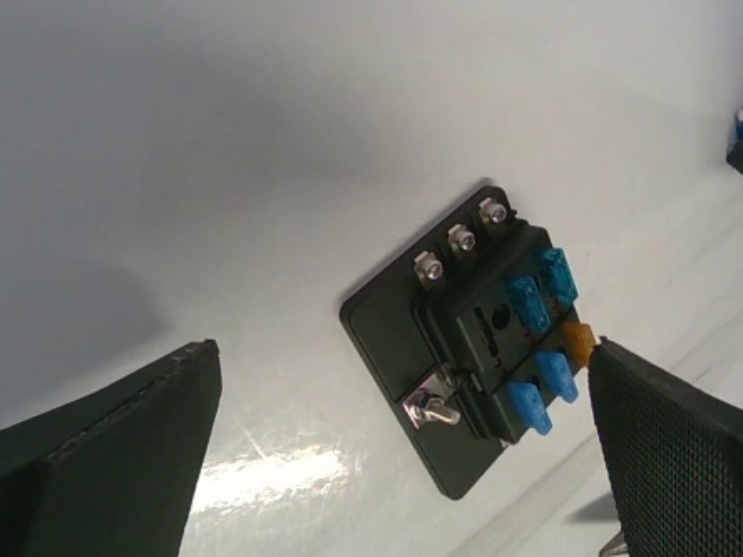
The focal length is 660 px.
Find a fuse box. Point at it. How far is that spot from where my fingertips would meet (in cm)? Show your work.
Where the fingertips would meet: at (373, 349), depth: about 15.0 cm
Fuse box: at (479, 335), depth: about 19.3 cm
Forward = object depth - fingertip depth = 19.3 - 15.0 = 4.3 cm
Right of the fingertips: about 2.9 cm
Down from the fingertips: about 0.1 cm
Total distance = sqrt(forward^2 + right^2 + down^2) = sqrt(4.3^2 + 2.9^2 + 0.1^2) = 5.2 cm
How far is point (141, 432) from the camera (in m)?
0.108
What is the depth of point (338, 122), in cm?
18.7
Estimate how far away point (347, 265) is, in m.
0.193
